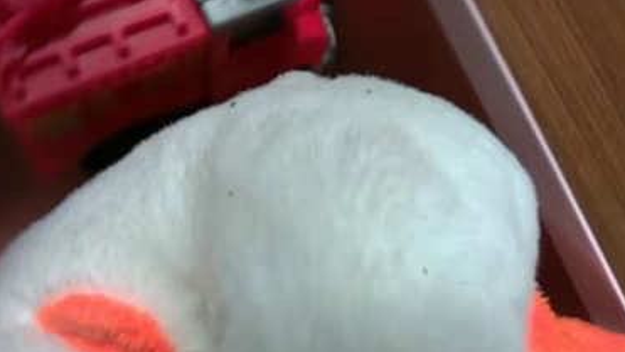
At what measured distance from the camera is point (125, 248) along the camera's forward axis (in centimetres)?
8.4

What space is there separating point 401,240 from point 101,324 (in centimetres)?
4.5

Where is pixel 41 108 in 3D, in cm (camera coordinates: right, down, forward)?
(-5.4, -1.4, 11.5)

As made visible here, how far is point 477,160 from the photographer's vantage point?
0.235ft

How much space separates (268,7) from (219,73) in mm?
21

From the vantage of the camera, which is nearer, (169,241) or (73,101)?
(169,241)

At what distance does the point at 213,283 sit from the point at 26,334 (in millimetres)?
33

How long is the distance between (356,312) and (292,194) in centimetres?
1.7

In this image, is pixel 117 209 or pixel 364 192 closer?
pixel 364 192

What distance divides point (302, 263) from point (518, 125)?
0.264 feet

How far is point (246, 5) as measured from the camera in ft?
0.43

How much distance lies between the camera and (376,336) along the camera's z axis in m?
0.06

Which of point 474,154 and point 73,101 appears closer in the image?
point 474,154

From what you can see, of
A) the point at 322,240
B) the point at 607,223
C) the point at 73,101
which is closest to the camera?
the point at 322,240

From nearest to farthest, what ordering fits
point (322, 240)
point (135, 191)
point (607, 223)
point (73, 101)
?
point (322, 240), point (135, 191), point (73, 101), point (607, 223)

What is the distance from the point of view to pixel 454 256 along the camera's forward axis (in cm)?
6.3

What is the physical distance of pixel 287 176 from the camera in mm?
71

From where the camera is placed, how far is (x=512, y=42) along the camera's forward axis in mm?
233

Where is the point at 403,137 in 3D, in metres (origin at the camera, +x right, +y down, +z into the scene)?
(0.012, -0.005, 0.070)

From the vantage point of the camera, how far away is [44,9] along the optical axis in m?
0.11

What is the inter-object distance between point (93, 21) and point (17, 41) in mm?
15

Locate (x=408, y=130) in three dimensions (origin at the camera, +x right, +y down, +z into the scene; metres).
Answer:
(0.013, -0.006, 0.071)

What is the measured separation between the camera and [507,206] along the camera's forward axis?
0.236 ft
